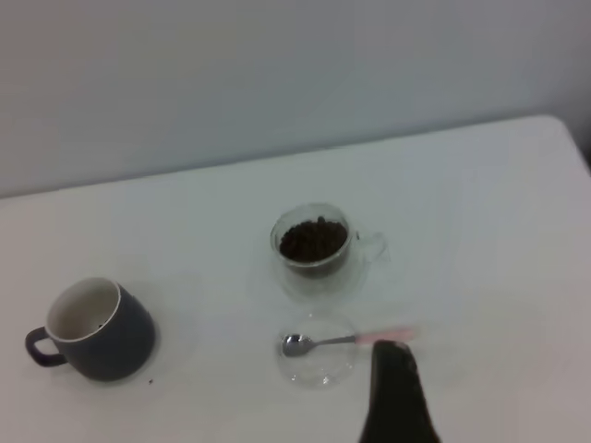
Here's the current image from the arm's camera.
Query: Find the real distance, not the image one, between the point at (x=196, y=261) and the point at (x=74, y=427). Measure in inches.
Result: It's about 8.6 in.
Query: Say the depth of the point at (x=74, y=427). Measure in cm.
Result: It's roughly 56.7 cm from the lens.
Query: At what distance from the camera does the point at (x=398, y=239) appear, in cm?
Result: That's 64.3 cm.
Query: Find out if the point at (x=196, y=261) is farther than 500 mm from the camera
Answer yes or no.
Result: Yes.
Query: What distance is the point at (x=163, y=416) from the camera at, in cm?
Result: Approximately 55.6 cm.
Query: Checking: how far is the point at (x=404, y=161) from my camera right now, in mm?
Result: It's roughly 725 mm from the lens.
